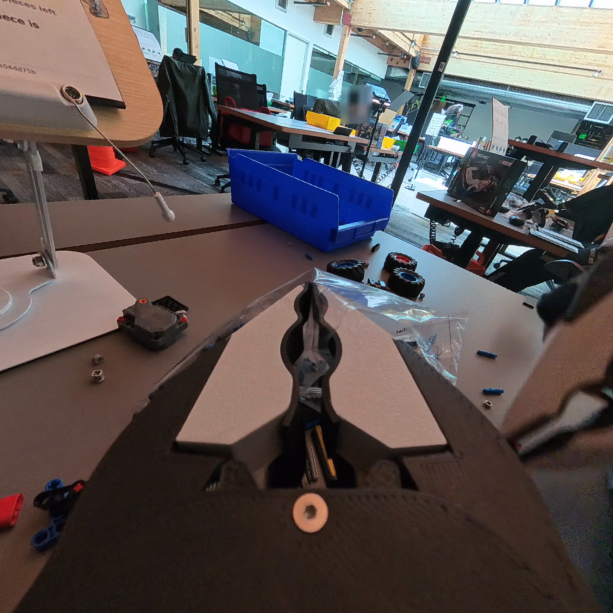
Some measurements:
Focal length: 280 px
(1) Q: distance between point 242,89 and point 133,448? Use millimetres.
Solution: 3460 mm
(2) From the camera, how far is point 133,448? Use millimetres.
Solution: 63 mm
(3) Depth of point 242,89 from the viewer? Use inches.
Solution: 109.1 in
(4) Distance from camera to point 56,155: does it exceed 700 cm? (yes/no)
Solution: no
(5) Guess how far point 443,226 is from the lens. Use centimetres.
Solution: 323.3 cm
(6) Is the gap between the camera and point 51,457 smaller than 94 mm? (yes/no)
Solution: no
